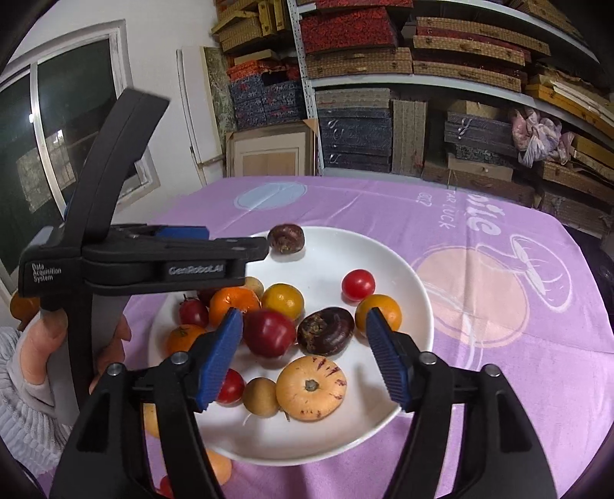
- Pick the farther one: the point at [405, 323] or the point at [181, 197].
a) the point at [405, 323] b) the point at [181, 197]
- b) the point at [181, 197]
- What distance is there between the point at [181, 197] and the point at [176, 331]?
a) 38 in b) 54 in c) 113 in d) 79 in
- b) 54 in
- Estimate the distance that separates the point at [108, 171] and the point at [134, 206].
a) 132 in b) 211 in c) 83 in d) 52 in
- d) 52 in
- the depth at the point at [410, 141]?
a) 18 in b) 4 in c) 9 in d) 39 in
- d) 39 in
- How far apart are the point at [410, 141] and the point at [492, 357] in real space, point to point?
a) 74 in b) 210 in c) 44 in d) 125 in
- c) 44 in
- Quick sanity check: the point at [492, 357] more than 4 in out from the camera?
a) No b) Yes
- b) Yes
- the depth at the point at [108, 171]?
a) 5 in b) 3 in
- b) 3 in
